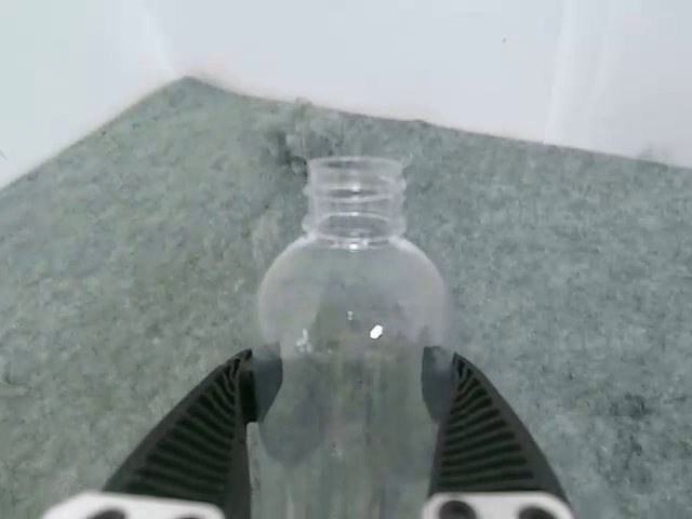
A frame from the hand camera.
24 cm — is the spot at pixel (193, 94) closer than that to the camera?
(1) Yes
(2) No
(2) No

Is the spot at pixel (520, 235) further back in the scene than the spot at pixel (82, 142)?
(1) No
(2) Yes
(1) No

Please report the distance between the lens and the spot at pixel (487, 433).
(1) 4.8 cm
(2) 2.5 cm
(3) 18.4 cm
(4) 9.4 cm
(4) 9.4 cm

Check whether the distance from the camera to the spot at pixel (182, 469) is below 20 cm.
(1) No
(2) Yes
(2) Yes

